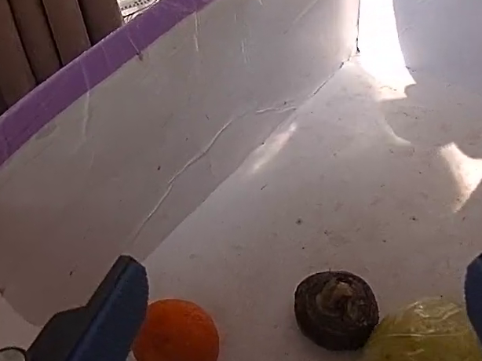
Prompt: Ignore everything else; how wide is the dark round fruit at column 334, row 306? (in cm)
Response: 3.6 cm

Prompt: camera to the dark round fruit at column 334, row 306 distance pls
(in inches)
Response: 7.8 in

